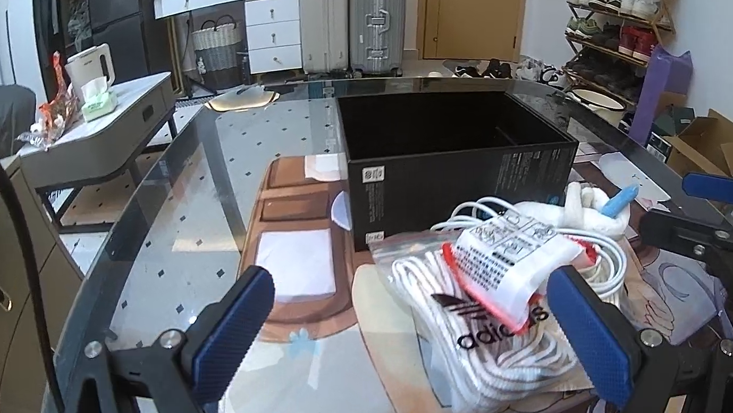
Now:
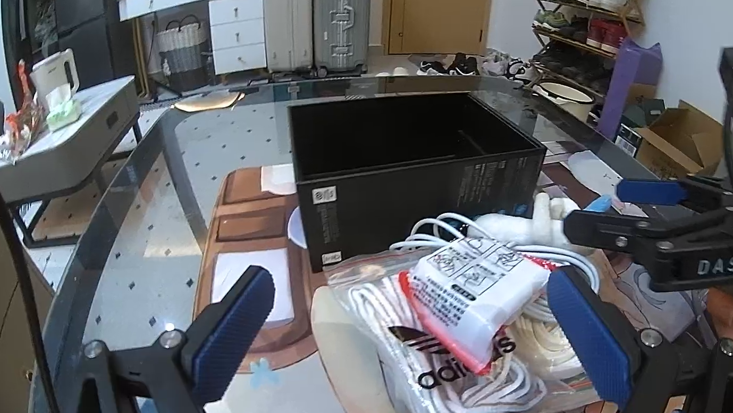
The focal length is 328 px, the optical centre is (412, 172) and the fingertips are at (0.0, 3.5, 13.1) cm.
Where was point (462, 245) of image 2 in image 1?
[501, 221]
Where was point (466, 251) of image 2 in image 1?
[505, 226]
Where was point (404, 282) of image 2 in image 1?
[448, 252]
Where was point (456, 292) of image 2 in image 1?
[496, 259]
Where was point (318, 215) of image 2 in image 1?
[366, 194]
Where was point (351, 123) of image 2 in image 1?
[395, 114]
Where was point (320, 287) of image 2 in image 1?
[362, 264]
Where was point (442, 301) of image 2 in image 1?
[483, 267]
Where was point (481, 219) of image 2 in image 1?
[517, 205]
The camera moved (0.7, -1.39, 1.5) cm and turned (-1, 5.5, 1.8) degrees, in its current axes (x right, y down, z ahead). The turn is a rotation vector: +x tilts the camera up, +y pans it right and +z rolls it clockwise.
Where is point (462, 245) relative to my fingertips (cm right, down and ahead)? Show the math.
In image 1: (501, 221)
Lens distortion: small
Without the rotation = (501, 221) rotated by (1, -5.5, -1.8) degrees = (469, 212)
Shift in y = 212 − 245 = -33 px
Pixels from centre = 212 − 172 = 40 px
Depth = (focal length × move down − pixels from centre × move ahead) / shift = (328 × (-1.39) − 40 × 1.5) / (-33) = (-455.92 − 60) / (-33) = -515.92 / (-33) = 15.6 cm
Right of the camera = (x − centre x) × depth / focal length = (462 − 412) × 15.6 / 328 = 2.4 cm
Down from the camera = (y − centre y) × depth / focal length = (245 − 172) × 15.6 / 328 = 3.5 cm
Offset = (right, down, depth) − fingertips = (2.4, 3.5, 15.6) − (0.0, 3.5, 13.1) = (2.4, 0.0, 2.5) cm
If I closed now, would that point be between the fingertips? no
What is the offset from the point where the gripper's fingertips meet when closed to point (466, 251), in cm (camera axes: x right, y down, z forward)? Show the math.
In image 1: (505, 226)
Lens distortion: small
Without the rotation = (505, 226) rotated by (1, -5.5, -1.8) degrees = (473, 217)
Shift in y = 217 − 251 = -34 px
Pixels from centre = 217 − 172 = 45 px
Depth = (focal length × move down − pixels from centre × move ahead) / shift = (328 × (-1.39) − 45 × 1.5) / (-34) = (-455.92 − 67.5) / (-34) = -523.42 / (-34) = 15.4 cm
Right of the camera = (x − centre x) × depth / focal length = (466 − 412) × 15.4 / 328 = 2.5 cm
Down from the camera = (y − centre y) × depth / focal length = (251 − 172) × 15.4 / 328 = 3.7 cm
Offset = (right, down, depth) − fingertips = (2.5, 3.7, 15.4) − (0.0, 3.5, 13.1) = (2.5, 0.2, 2.3) cm
If I closed now, would that point be between the fingertips? no
